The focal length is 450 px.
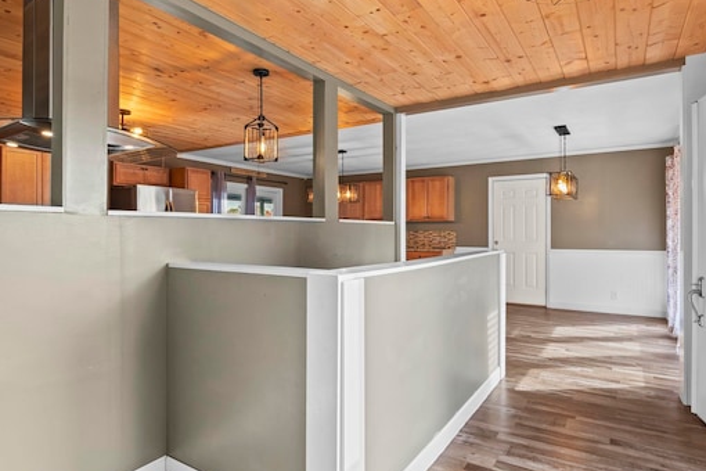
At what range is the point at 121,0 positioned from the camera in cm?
231

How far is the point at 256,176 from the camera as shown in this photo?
8.39 meters

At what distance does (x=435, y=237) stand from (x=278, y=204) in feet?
10.2

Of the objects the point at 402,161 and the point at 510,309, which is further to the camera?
the point at 510,309

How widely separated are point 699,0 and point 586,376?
2691 mm

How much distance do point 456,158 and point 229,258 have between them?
5717 millimetres

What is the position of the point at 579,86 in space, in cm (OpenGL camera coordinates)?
(177, 117, -364)

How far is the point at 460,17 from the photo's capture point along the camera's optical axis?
8.43ft

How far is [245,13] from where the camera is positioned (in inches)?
97.1

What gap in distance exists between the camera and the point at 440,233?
814 cm

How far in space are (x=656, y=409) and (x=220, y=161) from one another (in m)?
6.64

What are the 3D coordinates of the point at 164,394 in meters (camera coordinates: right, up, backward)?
(-0.90, -0.75, -2.12)

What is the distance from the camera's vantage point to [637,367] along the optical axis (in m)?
3.98

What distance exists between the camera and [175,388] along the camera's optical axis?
210 centimetres

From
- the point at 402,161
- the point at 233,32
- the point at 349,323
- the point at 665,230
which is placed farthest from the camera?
the point at 665,230

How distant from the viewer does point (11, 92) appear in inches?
151

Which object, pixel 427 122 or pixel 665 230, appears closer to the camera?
pixel 427 122

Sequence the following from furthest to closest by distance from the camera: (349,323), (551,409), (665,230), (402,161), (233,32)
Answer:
(665,230) > (402,161) > (551,409) > (233,32) > (349,323)

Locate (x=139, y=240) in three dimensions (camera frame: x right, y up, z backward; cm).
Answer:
(-96, -2, -199)

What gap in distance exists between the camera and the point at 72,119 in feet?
5.73

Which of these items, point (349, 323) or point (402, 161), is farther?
point (402, 161)

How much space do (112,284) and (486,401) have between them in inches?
98.7

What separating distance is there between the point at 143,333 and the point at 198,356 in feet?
0.91
